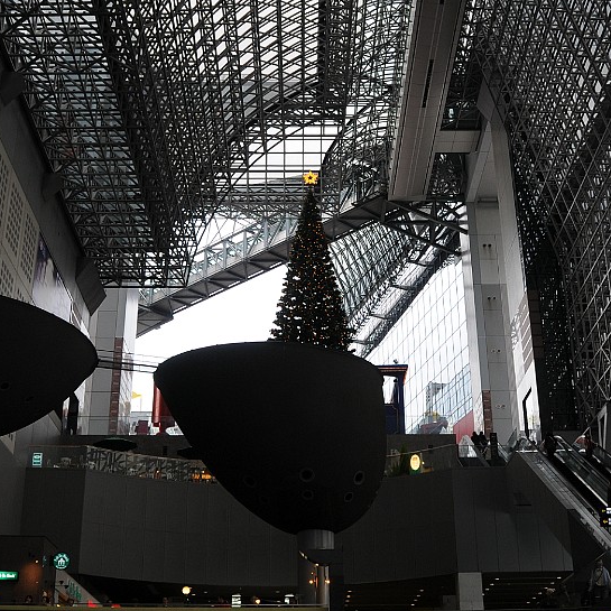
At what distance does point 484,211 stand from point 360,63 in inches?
515

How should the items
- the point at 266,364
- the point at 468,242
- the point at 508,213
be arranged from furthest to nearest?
the point at 468,242 > the point at 508,213 > the point at 266,364

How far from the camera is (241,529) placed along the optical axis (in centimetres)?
3410

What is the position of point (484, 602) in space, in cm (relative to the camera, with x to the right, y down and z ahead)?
(581, 960, 3384)

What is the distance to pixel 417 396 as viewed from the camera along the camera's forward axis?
246ft

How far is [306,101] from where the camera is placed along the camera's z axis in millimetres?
55719

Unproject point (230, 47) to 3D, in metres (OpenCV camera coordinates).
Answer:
(-3.12, -10.71, 42.37)

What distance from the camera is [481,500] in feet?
106

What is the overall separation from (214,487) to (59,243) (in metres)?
14.2

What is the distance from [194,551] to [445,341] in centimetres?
3670

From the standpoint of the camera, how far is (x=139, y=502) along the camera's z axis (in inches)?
1309

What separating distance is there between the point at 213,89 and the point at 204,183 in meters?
7.01

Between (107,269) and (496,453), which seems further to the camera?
(107,269)

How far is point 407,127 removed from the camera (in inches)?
1786

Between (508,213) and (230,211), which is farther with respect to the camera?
(230,211)

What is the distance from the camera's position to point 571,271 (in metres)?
43.8

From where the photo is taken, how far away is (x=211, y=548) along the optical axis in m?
33.8

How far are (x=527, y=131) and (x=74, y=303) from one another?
21544mm

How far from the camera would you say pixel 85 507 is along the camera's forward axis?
3242cm

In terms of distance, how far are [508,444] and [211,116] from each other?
1930 centimetres

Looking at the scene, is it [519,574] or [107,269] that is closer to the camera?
[519,574]

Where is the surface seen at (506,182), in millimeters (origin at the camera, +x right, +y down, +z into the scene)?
(9547, -5864, 48717)

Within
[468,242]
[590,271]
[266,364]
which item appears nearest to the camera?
[266,364]
